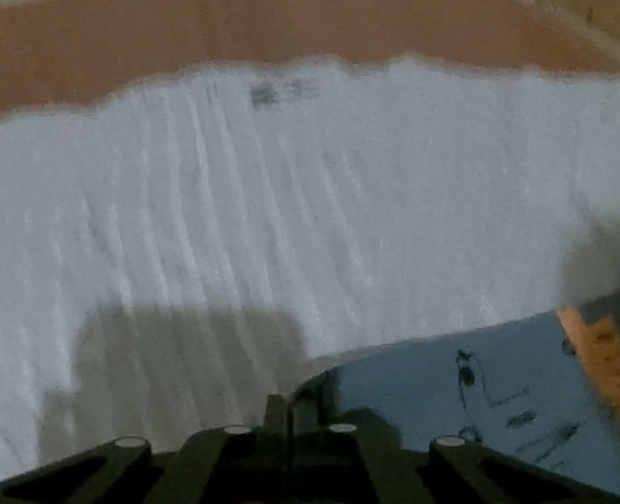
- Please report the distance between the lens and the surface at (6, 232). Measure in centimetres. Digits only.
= 25.1
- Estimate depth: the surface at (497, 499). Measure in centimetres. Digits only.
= 6.9
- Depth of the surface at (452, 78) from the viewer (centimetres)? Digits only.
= 43.1
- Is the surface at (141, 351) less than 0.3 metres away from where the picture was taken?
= yes
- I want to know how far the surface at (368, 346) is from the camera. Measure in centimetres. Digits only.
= 22.1
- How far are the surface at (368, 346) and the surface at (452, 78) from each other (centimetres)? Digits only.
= 31.2
